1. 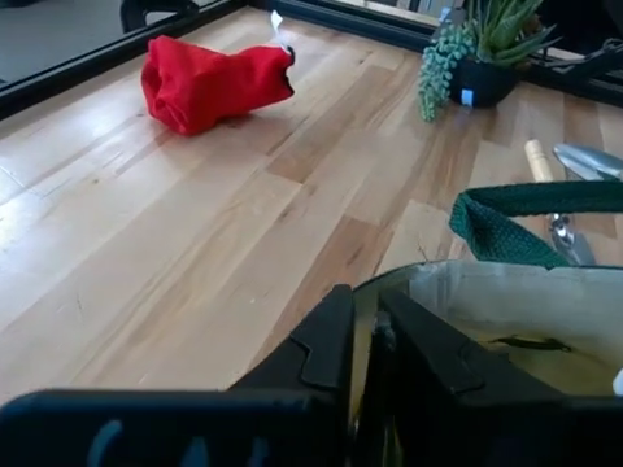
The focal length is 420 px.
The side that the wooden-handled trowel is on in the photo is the right.
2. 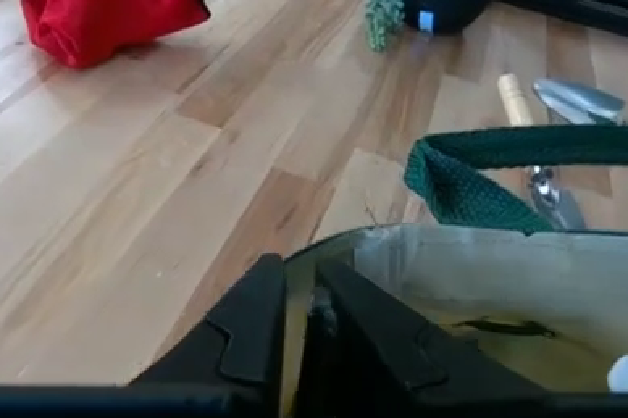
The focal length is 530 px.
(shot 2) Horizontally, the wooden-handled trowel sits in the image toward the right.
